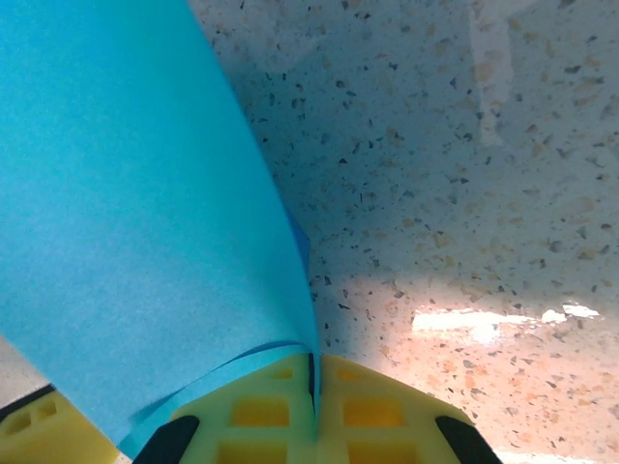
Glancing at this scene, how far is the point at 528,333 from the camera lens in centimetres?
9.7

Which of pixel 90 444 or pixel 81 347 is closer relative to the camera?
pixel 81 347

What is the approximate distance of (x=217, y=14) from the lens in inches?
4.34

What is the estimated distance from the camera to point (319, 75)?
101mm

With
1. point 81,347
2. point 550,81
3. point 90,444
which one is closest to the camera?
point 550,81

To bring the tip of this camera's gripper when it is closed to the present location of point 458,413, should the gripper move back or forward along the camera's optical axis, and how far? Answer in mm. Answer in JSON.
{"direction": "back", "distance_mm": 30}

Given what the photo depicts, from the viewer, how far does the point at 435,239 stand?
0.100m

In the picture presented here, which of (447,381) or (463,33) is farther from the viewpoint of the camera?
(447,381)

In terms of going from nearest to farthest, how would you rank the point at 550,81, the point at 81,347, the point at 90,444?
the point at 550,81
the point at 81,347
the point at 90,444

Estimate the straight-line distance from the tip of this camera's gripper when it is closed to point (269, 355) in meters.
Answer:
0.018

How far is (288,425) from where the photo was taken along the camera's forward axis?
60 millimetres

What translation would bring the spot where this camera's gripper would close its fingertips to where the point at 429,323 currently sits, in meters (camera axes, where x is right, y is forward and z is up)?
(0.034, 0.018, 0.009)

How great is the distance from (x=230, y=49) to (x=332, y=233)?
0.063 m

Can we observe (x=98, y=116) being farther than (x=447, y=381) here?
No

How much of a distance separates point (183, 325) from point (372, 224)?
60 millimetres

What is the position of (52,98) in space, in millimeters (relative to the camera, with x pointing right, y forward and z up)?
(-54, 79, 29)

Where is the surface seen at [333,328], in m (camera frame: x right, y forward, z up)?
(0.008, 0.132, -0.032)

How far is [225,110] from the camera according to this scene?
8.8cm

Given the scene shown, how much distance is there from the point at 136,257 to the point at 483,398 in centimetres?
10.5

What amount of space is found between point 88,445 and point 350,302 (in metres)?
0.141

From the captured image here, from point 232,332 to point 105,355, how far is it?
3.5cm

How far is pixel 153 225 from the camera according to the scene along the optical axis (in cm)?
9.3

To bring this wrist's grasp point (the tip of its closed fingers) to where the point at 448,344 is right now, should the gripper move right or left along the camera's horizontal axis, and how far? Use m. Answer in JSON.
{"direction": "right", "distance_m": 0.039}

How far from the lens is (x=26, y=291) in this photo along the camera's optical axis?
9.2 centimetres

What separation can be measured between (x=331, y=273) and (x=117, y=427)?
7.8 cm

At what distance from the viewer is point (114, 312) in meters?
0.100

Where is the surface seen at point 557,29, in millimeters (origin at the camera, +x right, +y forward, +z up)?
(47, 72, 40)
